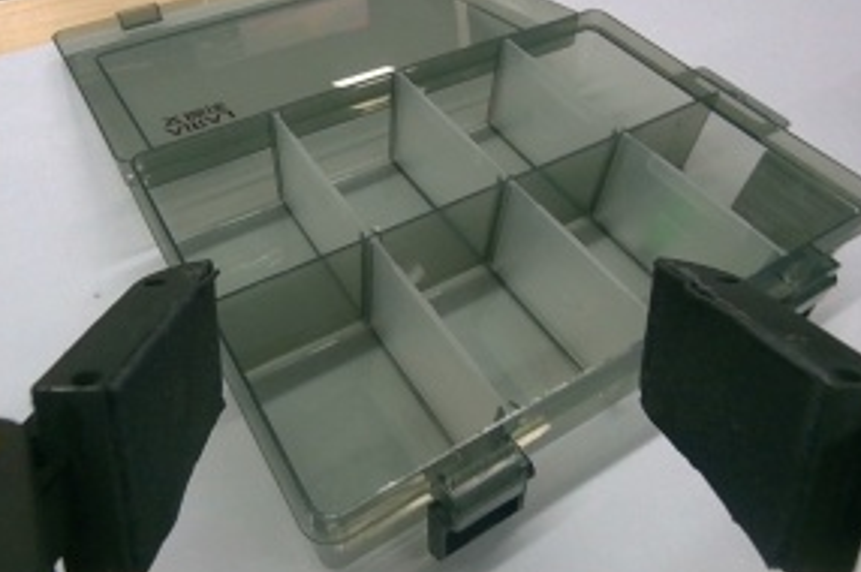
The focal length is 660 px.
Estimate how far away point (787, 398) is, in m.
0.068
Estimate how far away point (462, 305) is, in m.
0.215
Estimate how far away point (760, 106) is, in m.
0.232
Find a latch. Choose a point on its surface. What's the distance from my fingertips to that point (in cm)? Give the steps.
Where the fingertips would meet: at (437, 299), depth ≈ 11.4 cm
Latch: at (483, 477), depth ≈ 14.6 cm
Ahead = object depth - fingertip depth = 14.6 - 11.4 = 3.2 cm
Right of the fingertips ≈ 1.3 cm
Down from the fingertips ≈ 4.2 cm
Distance = √(ahead² + right² + down²) = √(3.2² + 1.3² + 4.2²) = 5.4 cm
